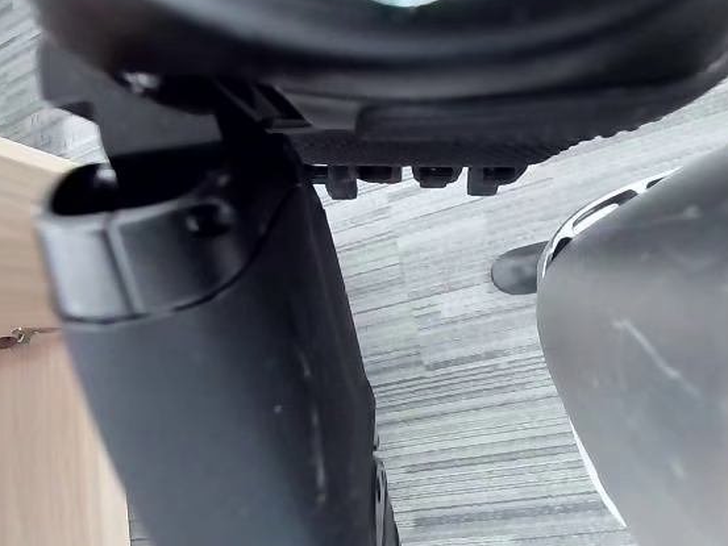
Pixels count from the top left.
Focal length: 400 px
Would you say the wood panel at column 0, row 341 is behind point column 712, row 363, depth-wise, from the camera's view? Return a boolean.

True

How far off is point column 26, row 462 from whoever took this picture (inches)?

About 30.4 inches.

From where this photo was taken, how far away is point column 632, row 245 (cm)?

About 13.9 centimeters.

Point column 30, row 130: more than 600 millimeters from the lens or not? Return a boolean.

True

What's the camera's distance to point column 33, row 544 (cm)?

About 74.8 centimeters.

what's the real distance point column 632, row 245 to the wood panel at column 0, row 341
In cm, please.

About 86.8 centimeters.

